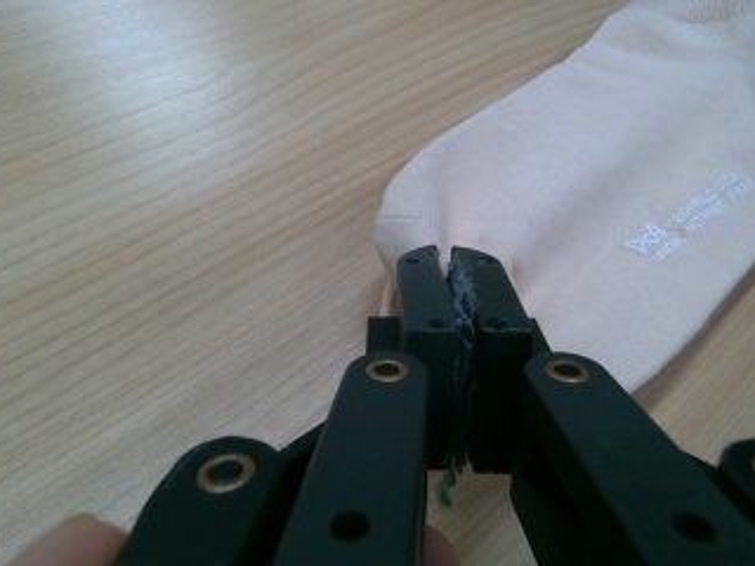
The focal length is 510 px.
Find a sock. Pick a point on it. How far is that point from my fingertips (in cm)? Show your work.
Where the fingertips would meet: pixel (437, 317), depth ≈ 11.4 cm
Sock: pixel (628, 178), depth ≈ 14.2 cm
Ahead = object depth - fingertip depth = 14.2 - 11.4 = 2.8 cm
Right of the fingertips ≈ 5.6 cm
Down from the fingertips ≈ -3.7 cm
Straight-line distance = sqrt(ahead^2 + right^2 + down^2) = sqrt(2.8^2 + 5.6^2 + (-3.7)^2) = 7.3 cm
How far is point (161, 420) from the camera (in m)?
0.116
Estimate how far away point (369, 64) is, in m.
0.191
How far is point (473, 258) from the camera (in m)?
0.096
